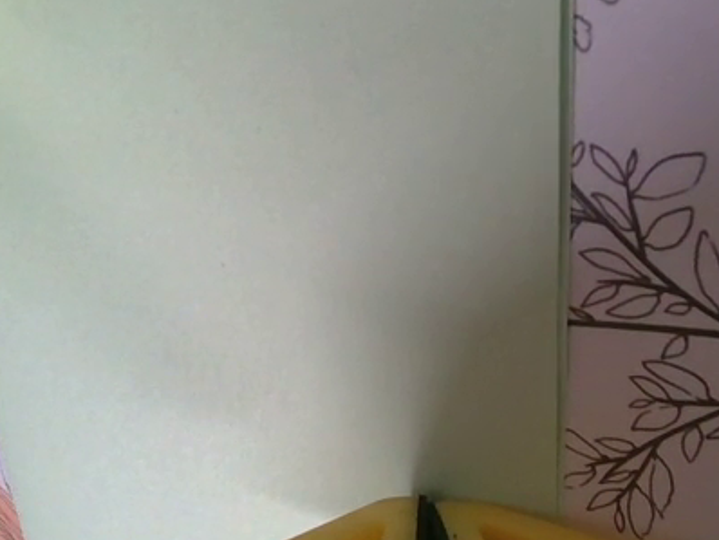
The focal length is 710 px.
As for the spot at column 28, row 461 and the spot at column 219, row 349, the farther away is the spot at column 28, row 461.
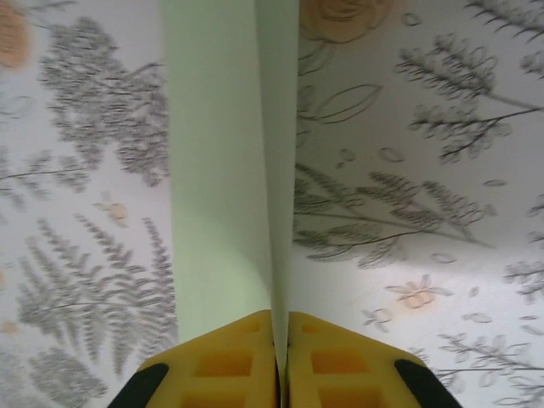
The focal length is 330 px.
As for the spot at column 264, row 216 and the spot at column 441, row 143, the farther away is the spot at column 264, row 216.
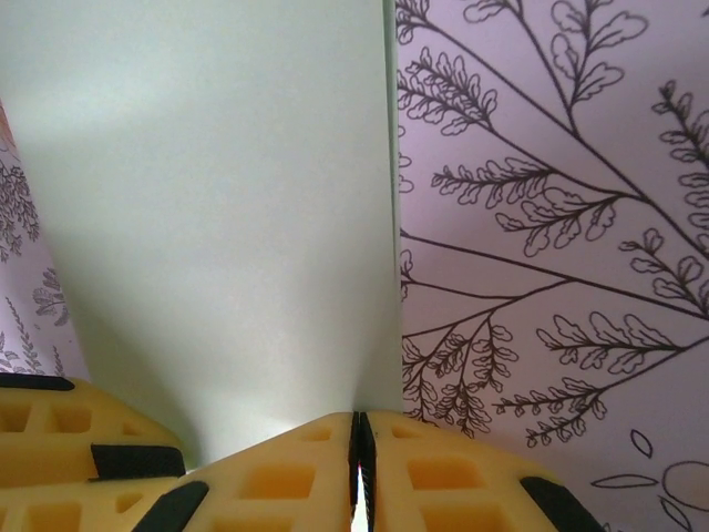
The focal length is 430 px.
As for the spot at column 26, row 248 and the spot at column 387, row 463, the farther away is the spot at column 26, row 248.
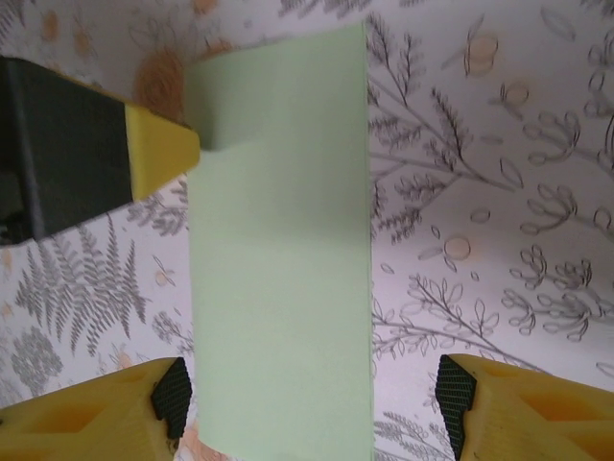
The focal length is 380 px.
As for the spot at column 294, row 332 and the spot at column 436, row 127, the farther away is the spot at column 294, row 332.
